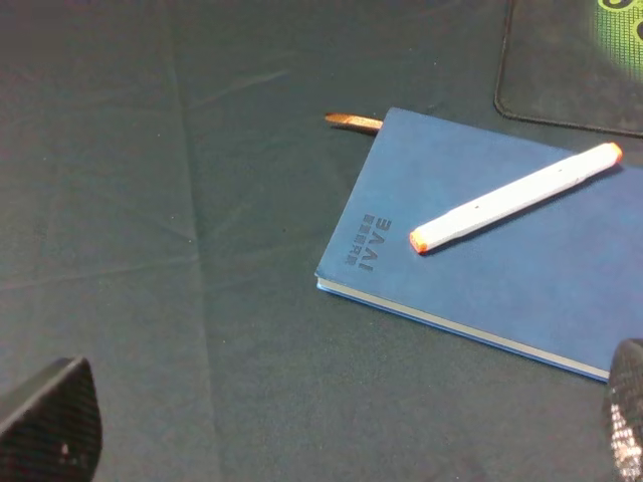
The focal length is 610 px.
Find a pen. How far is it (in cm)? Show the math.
Pixel: (570, 171)
Edges: (411, 243), (620, 148)
Apparent span = √((620 - 411)² + (243 - 148)²) = 230 px
True span ≈ 15.3 cm
Distance from the camera = focal length × true span / apparent span = 610 × 15.3 / 230 = 40.6 cm
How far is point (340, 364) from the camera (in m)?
0.363
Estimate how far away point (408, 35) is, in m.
0.506
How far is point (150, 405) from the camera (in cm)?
11.2
